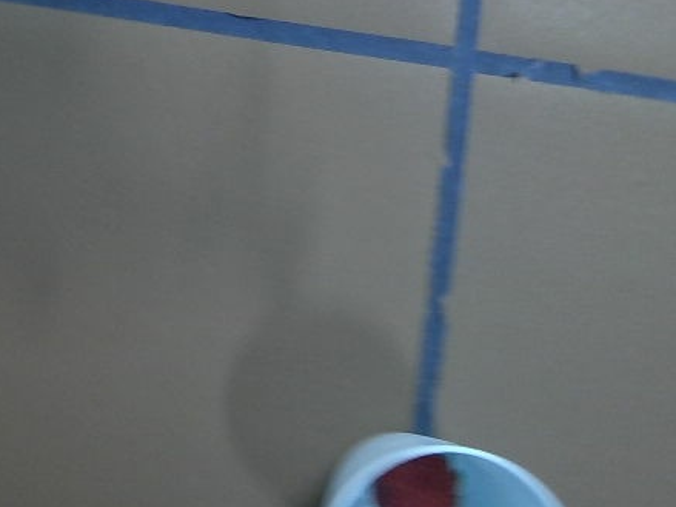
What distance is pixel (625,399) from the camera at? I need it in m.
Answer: 0.307 m
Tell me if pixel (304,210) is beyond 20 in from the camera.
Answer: no
